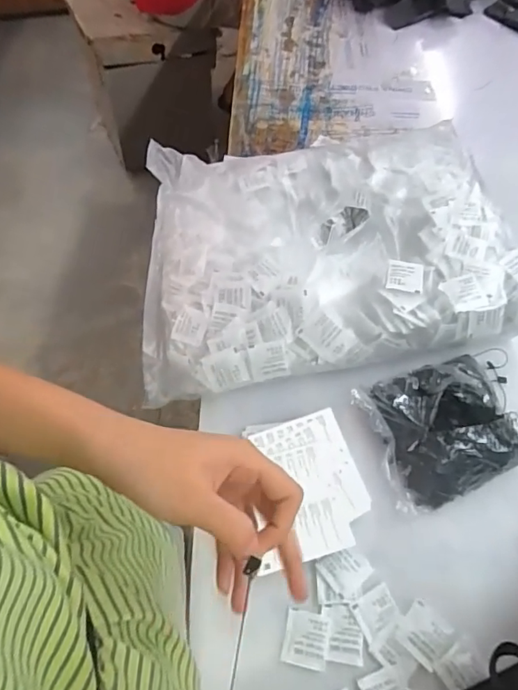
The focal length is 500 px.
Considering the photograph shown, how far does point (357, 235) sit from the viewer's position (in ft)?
1.840

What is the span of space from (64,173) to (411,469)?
2.119 meters

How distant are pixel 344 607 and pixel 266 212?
0.427m

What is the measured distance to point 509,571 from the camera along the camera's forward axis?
0.493 metres

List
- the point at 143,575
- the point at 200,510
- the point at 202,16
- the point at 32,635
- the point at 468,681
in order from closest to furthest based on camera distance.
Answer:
1. the point at 32,635
2. the point at 200,510
3. the point at 143,575
4. the point at 468,681
5. the point at 202,16

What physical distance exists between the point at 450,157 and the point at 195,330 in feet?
1.363

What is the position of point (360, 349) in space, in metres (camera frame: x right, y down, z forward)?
(0.112, 0.004, 0.551)

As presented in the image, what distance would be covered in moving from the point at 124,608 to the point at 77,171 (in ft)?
6.930

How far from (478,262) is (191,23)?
139.1 cm

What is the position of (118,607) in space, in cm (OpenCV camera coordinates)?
(-8.7, 16.1, 33.5)

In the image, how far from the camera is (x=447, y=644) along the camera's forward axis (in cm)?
46.2

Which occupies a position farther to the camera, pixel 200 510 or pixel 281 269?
pixel 281 269

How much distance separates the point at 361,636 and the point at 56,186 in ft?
7.073

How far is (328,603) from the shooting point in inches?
18.91

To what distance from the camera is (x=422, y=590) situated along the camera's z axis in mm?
485

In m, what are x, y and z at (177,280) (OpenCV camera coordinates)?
(-0.097, -0.077, 0.601)

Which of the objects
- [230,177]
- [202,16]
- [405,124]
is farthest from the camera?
[202,16]

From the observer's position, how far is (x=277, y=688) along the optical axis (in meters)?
0.457

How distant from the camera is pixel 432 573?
19.36 inches

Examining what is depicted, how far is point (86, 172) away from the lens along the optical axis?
2.082 metres

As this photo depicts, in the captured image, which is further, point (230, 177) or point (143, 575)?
point (230, 177)

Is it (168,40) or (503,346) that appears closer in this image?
(503,346)

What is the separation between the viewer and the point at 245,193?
62.4 centimetres
